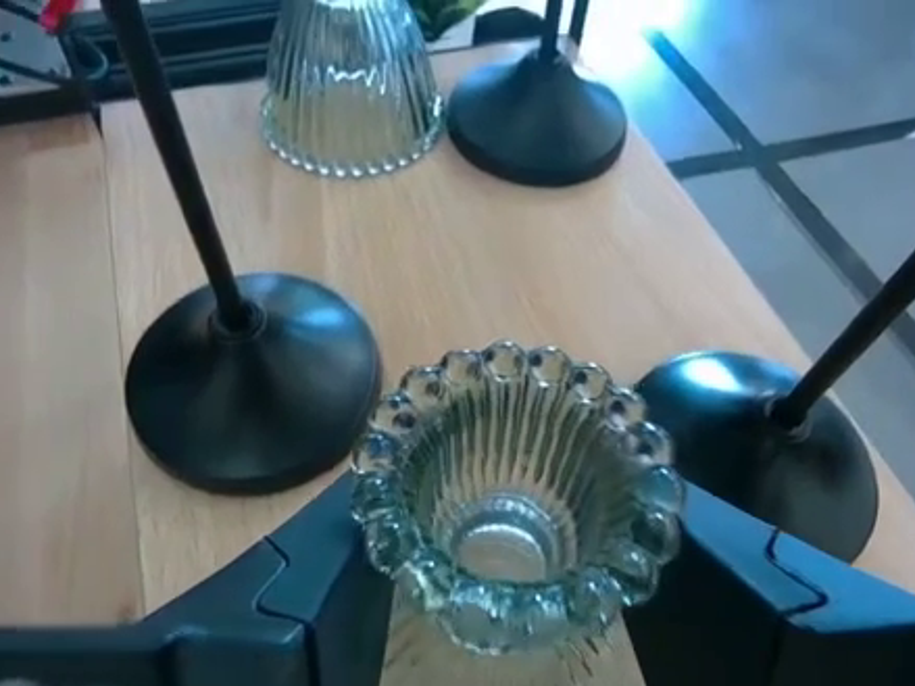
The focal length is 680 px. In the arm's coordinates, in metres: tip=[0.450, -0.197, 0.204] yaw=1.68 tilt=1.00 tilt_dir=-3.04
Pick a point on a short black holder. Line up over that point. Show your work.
Short black holder: at (253, 374)
Where the gripper would land: (514, 486)
Offset right in the picture ≈ -0.059 m
Offset up in the picture ≈ 0.050 m
Picture right, in the arm's axes = (cos(yaw), sin(yaw)) = (cos(1.68), sin(1.68)) = (-0.109, 0.994)
Picture up, in the arm's axes = (-sin(yaw), cos(yaw)) = (-0.994, -0.109)
Move = offset right · picture right + offset up · picture up = -0.059 · (-0.109, 0.994) + 0.050 · (-0.994, -0.109) = (-0.043, -0.064) m
New position = tip + move = (0.450, -0.197) + (-0.043, -0.064) = (0.407, -0.261) m
Distance to move = √((-0.043)² + (-0.064)²) = 0.077 m
Lined up already (within 0.02 m)? 0.077 ≥ 0.02, so no
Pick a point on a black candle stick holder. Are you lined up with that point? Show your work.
Black candle stick holder: at (536, 117)
Where the gripper would land: (514, 486)
Offset right in the picture ≈ 0.020 m
Offset up in the picture ≈ 0.165 m
Picture right, in the arm's axes = (cos(yaw), sin(yaw)) = (cos(1.68), sin(1.68)) = (-0.109, 0.994)
Picture up, in the arm's axes = (-sin(yaw), cos(yaw)) = (-0.994, -0.109)
Move = offset right · picture right + offset up · picture up = 0.020 · (-0.109, 0.994) + 0.165 · (-0.994, -0.109) = (-0.166, 0.002) m
New position = tip + move = (0.450, -0.197) + (-0.166, 0.002) = (0.284, -0.195) m
Distance to move = √((-0.166)² + 0.002²) = 0.166 m
Lined up (within 0.02 m)? 0.166 ≥ 0.02, so no
